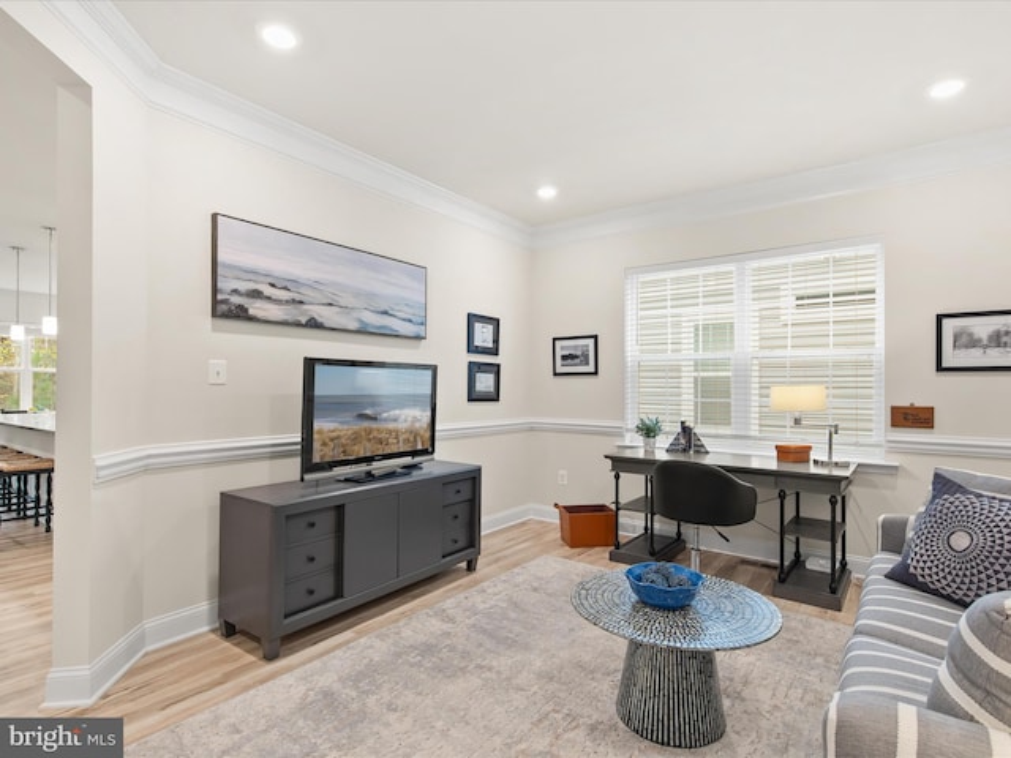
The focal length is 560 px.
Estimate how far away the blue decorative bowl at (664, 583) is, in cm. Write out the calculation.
Edge pixels: (624, 576), (702, 583)
Actual size ~ 27.6 cm
Size in the image = sqrt((702 - 624)**2 + (583 - 576)**2) = 78 px
Depth = focal length * actual size / size in the image = 560 * 27.6 / 78 = 198.2 cm
